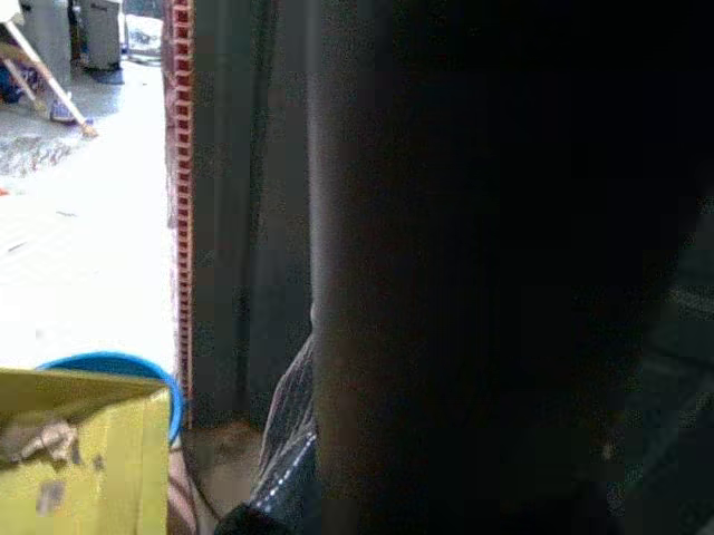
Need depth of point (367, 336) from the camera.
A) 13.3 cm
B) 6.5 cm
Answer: B)
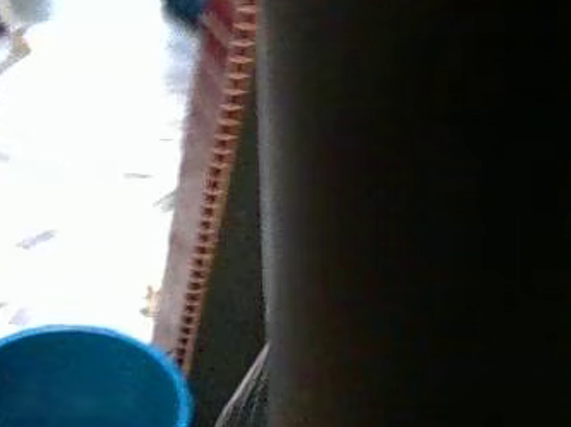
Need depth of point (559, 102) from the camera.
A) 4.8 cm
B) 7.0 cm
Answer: A)
